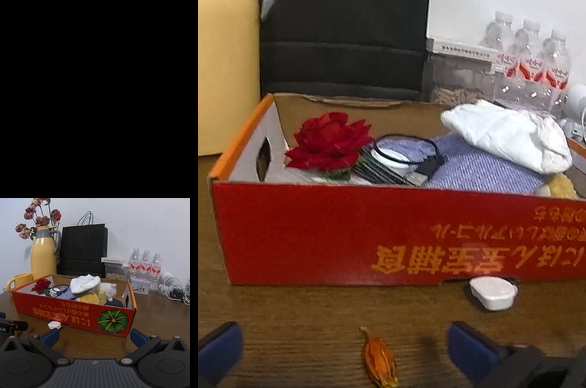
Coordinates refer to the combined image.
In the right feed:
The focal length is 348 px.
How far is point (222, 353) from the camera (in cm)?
11.9
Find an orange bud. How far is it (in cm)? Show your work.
Pixel: (378, 358)
Edges: (363, 365), (392, 356)
Size in the image = √((392 − 363)² + (365 − 356)²) = 30 px
True size ≈ 1.5 cm
Distance = focal length × true size / size in the image = 348 × 1.5 / 30 = 17.4 cm
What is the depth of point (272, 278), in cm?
20.3
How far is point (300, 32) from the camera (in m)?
0.438
